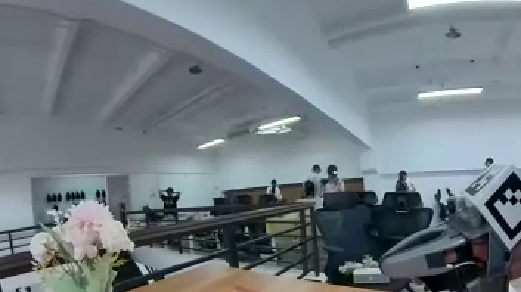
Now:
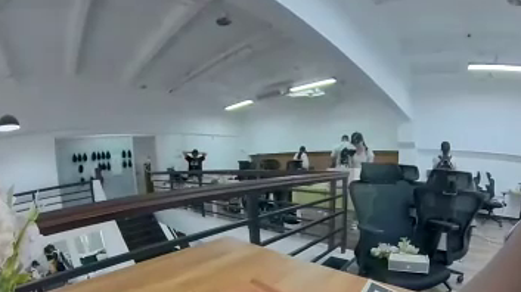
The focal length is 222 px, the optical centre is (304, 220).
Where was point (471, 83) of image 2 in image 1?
[422, 109]
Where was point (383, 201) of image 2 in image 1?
[346, 224]
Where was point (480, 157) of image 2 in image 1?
[435, 175]
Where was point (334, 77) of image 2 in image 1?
[298, 115]
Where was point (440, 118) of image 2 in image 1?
[397, 144]
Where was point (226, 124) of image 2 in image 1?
[199, 162]
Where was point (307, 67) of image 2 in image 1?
[273, 106]
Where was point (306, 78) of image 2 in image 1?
[272, 117]
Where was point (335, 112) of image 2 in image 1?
[302, 147]
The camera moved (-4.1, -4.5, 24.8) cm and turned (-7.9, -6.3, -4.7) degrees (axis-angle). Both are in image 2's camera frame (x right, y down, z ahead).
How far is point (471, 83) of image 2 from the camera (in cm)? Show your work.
Same point in image 1: (422, 109)
Lens distortion: too large to triangulate
Depth ≈ 403.2 cm
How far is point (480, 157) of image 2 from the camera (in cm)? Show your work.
Same point in image 1: (435, 175)
Lens distortion: too large to triangulate
Depth ≈ 447.7 cm
